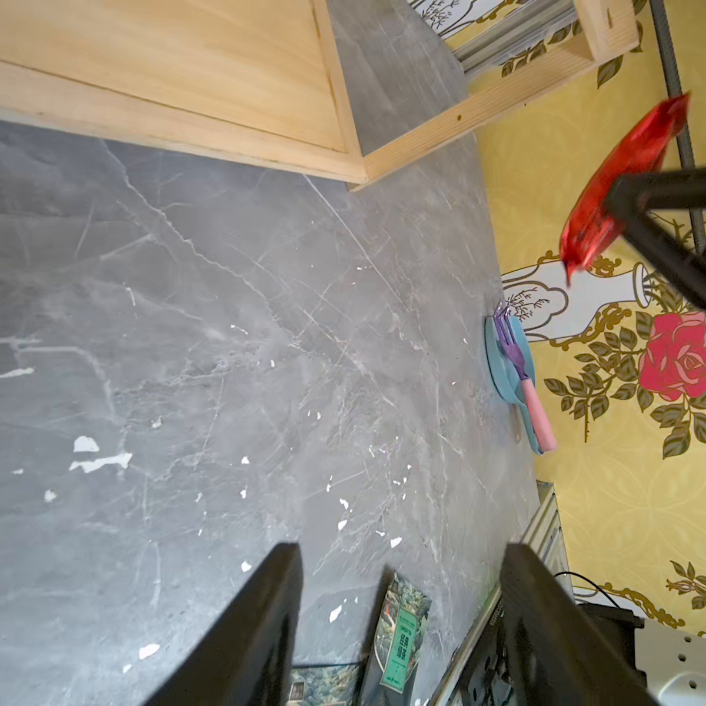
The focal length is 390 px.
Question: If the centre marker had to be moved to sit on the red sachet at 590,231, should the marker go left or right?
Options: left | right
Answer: right

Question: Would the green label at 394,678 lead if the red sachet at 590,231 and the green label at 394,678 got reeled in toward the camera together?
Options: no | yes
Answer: no

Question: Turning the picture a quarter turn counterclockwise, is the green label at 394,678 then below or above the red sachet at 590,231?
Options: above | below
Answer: below

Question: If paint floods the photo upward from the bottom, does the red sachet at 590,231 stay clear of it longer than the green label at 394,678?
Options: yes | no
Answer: yes

